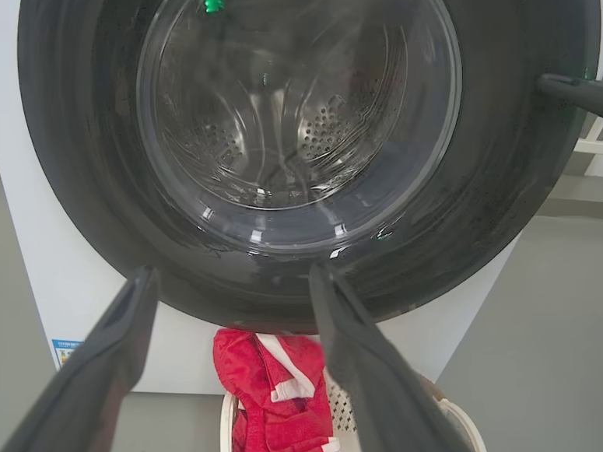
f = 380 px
Need to know the nearer one: the surface at 559,279 or the surface at 257,100. Answer in JSON. Answer: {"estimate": "surface at 257,100"}
How far away from the viewer does the surface at 304,171 sit, in centimeters? Answer in JSON. Answer: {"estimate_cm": 46.1}
Of the surface at 496,429 and the surface at 489,317, which one is farther from the camera? Answer in JSON. Answer: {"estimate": "surface at 489,317"}
Depth to the surface at 544,306, please. (in centimeters) Answer in JSON. Answer: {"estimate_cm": 104.7}
How much distance separates the camera from the surface at 261,191, in centimeters? Answer in JSON. Answer: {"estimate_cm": 46.5}
